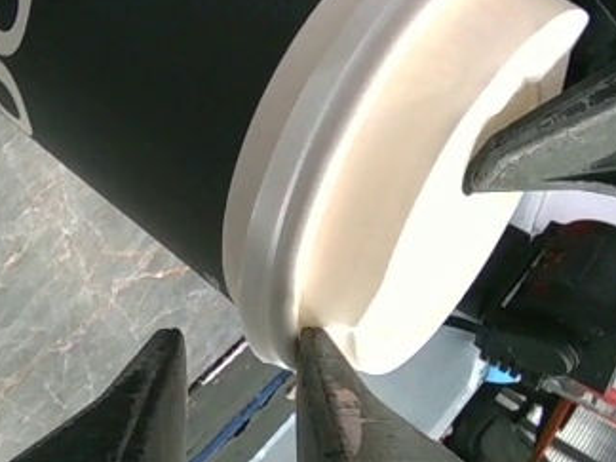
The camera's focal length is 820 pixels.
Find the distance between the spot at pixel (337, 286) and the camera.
0.131 meters
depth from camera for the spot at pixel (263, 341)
0.139 meters
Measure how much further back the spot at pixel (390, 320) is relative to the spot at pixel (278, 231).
0.022 meters
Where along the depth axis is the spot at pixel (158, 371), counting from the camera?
0.115 meters
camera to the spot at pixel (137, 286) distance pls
0.300 meters
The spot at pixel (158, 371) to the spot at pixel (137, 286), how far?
0.190 meters
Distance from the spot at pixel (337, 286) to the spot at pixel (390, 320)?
0.020 meters
